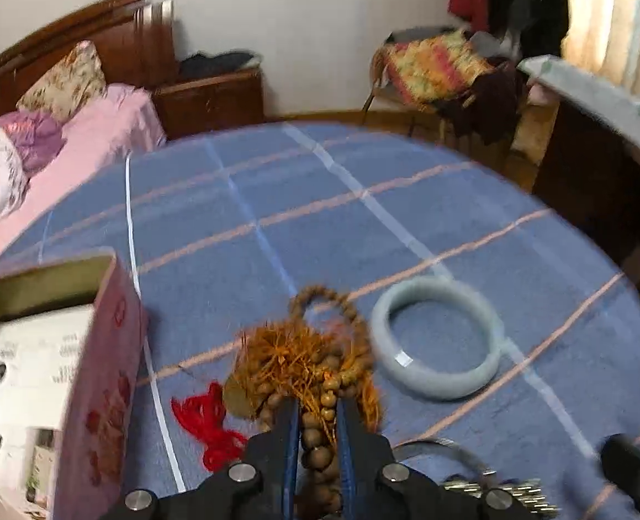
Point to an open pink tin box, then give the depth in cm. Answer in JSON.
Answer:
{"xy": [107, 381], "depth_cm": 12.2}

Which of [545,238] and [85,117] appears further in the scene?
[85,117]

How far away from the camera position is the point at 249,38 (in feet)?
5.317

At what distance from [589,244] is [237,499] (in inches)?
12.65

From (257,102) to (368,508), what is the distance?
1.717 m

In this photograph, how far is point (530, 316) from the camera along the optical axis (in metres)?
0.183

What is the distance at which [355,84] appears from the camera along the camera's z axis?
1.976 meters

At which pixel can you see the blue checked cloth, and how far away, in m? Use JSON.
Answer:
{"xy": [366, 226], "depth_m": 0.245}

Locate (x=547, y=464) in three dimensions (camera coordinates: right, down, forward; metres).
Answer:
(0.113, 0.093, 0.115)

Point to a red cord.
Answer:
(206, 430)

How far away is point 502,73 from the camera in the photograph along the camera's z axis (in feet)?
3.381

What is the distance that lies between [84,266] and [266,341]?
11.9cm

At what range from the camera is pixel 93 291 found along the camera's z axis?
0.589 ft

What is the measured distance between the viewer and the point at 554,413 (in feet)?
0.442

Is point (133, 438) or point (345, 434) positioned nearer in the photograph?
point (345, 434)

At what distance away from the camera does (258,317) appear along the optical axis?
7.34 inches

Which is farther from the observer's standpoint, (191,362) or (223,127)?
(223,127)

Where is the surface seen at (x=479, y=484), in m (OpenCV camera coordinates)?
(0.069, 0.092, 0.109)

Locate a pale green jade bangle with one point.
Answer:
(438, 345)

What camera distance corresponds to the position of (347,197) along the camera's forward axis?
27.2 centimetres

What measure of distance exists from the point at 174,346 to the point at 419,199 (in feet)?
0.702
